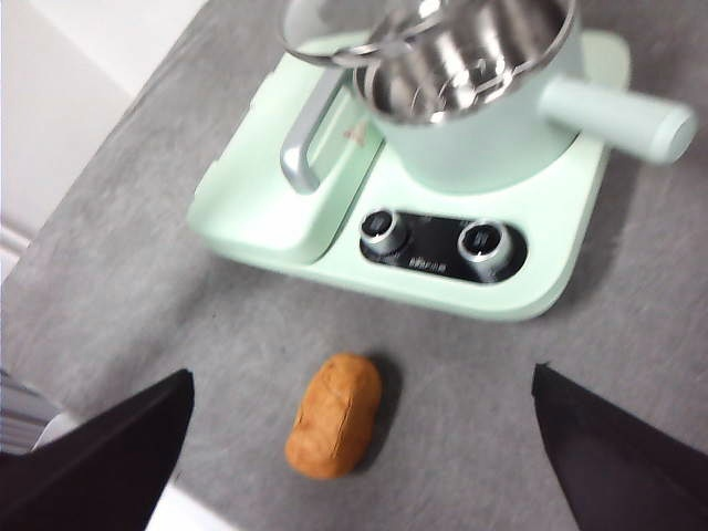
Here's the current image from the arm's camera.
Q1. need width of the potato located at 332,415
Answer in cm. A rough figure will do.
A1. 6cm

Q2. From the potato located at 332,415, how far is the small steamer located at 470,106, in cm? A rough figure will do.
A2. 22cm

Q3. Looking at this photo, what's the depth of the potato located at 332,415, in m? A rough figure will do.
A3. 0.35m

